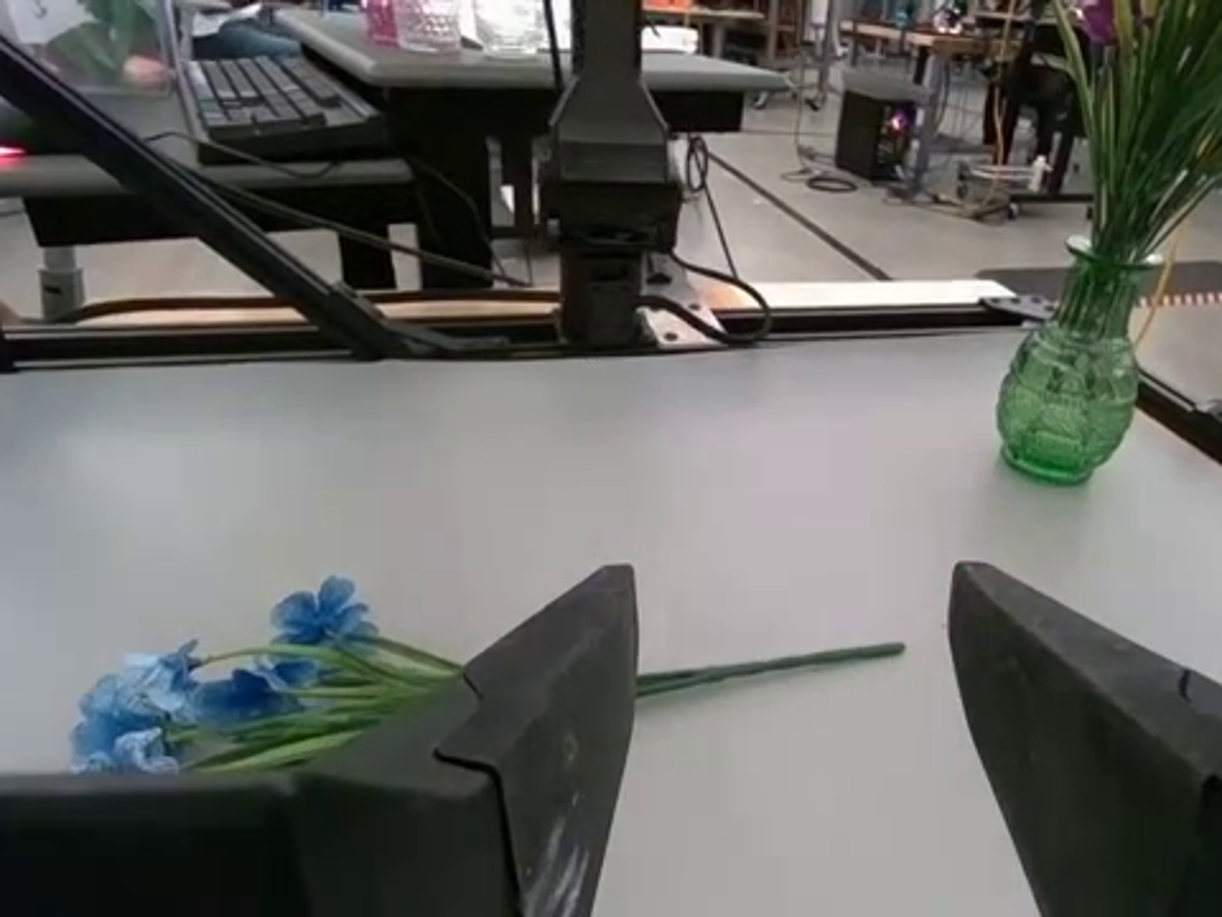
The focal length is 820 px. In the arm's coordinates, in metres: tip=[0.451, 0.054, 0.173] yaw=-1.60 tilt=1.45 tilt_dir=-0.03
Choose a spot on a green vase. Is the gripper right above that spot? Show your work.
Green vase: at (1067, 403)
Going straight down, the gripper lands: below the image
Gap right in the image ≈ 0.187 m
Gap up in the image ≈ 0.332 m
Image right, in the arm's axes = (cos(yaw), sin(yaw)) = (cos(-1.60), sin(-1.60)) = (-0.029, -1.000)
Image up, in the arm's axes = (-sin(yaw), cos(yaw)) = (1.000, -0.029)
Move = gap right × image right + gap up × image up = 0.187 × (-0.029, -1.000) + 0.332 × (1.000, -0.029) = (0.327, -0.197) m
Goal = tip + move = (0.451, 0.054) + (0.327, -0.197) = (0.778, -0.143) m
Length of the move = √(0.327² + (-0.197)²) = 0.382 m
Lined up (within 0.02 m)? 0.382 ≥ 0.02, so no
